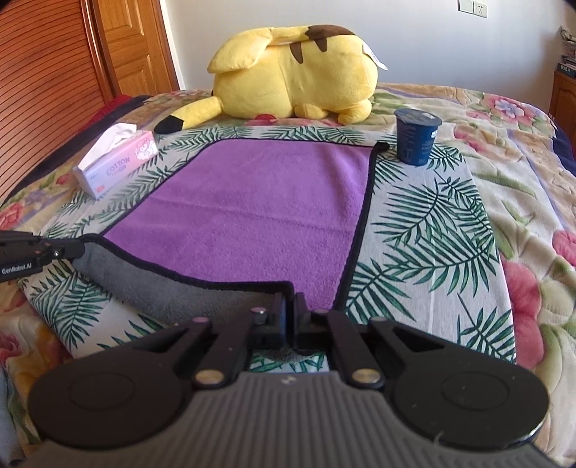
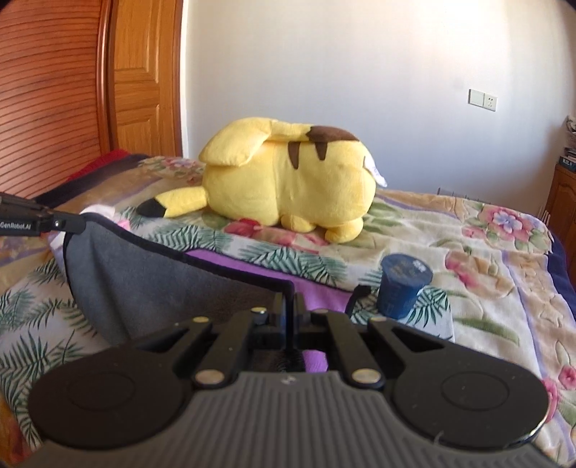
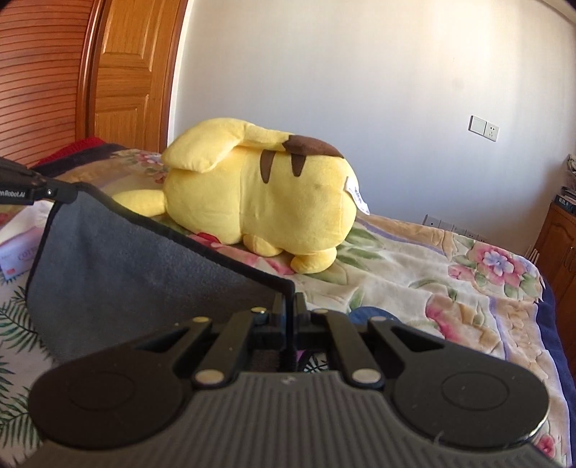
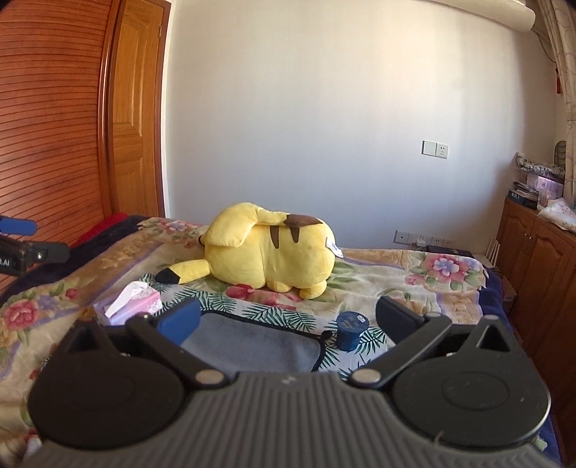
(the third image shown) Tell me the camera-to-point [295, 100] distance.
129.6 cm from the camera.

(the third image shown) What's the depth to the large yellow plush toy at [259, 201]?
Somewhere near 43.7 cm.

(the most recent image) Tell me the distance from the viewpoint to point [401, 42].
About 116.2 cm.

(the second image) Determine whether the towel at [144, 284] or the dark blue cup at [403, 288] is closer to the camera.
The closer one is the towel.

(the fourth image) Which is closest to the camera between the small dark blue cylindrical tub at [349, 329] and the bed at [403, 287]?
The small dark blue cylindrical tub is in front.

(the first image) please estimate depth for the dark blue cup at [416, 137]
Estimated at 29.5 cm.

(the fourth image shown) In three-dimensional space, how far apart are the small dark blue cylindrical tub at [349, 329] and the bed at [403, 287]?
36.1 cm or so.

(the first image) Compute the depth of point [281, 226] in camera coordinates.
The camera is 25.6 cm from point [281, 226].

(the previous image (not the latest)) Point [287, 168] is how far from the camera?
The camera is 42.6 cm from point [287, 168].

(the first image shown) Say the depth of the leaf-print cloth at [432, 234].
23.4 cm, roughly.

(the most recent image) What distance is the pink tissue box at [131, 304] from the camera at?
Its depth is about 50.0 cm.

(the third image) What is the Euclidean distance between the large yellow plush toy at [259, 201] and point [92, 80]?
Approximately 75.2 cm.

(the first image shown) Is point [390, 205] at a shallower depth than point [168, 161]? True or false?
True.

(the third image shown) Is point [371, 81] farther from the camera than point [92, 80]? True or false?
True.

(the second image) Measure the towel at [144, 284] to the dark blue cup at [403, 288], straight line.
It's about 25.9 cm.

